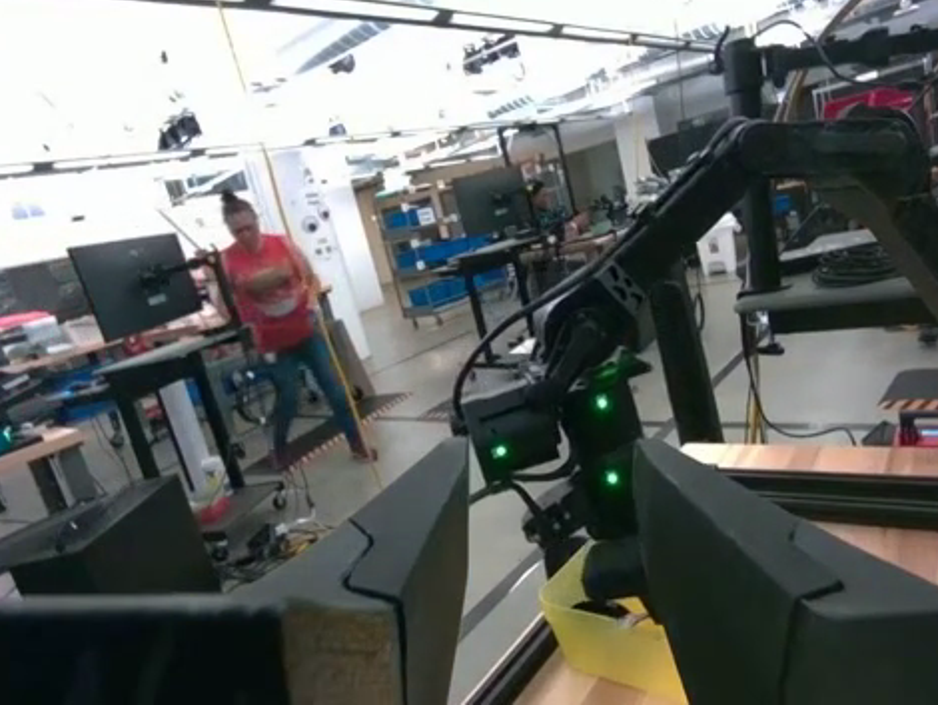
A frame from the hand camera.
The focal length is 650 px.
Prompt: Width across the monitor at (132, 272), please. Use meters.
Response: around 0.402m

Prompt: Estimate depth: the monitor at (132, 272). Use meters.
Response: around 2.926m

